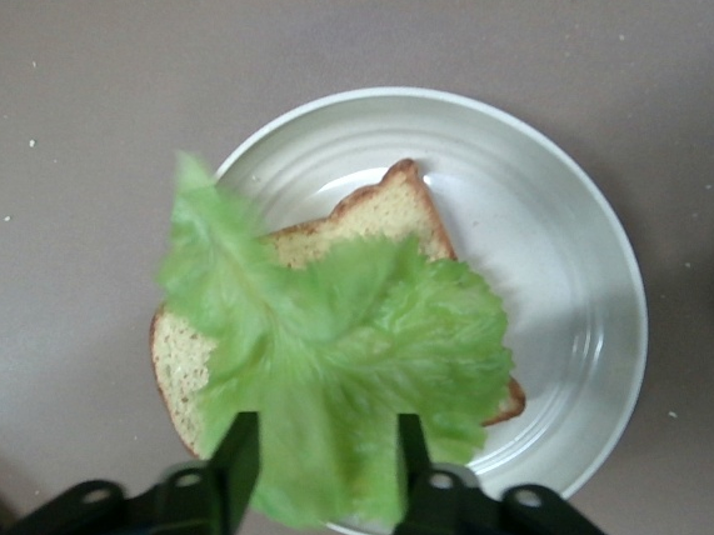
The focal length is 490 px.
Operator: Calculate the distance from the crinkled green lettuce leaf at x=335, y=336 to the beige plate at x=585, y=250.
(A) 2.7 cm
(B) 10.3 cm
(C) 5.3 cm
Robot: (B)
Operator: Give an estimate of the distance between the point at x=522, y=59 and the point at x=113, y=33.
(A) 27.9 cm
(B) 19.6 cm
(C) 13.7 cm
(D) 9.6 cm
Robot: (B)
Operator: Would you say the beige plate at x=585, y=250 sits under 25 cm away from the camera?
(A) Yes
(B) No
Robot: (A)
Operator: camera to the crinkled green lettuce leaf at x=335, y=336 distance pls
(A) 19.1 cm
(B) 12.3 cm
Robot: (A)
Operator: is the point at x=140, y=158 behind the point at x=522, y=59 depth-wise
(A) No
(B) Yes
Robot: (B)
